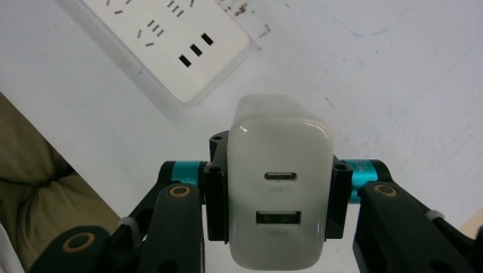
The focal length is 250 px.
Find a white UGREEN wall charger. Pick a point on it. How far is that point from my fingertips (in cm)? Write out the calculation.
Where the fingertips would meet: pixel (260, 150), depth: about 11.2 cm
White UGREEN wall charger: pixel (280, 150), depth: about 7.2 cm
Ahead = object depth - fingertip depth = 7.2 - 11.2 = -4.0 cm
Right of the fingertips: about 0.3 cm
Down from the fingertips: about -0.2 cm
Straight-line distance = sqrt(ahead^2 + right^2 + down^2) = sqrt((-4.0)^2 + 0.3^2 + (-0.2)^2) = 4.0 cm
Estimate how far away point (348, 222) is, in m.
0.25
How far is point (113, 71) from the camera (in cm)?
25.4
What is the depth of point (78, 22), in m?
0.26
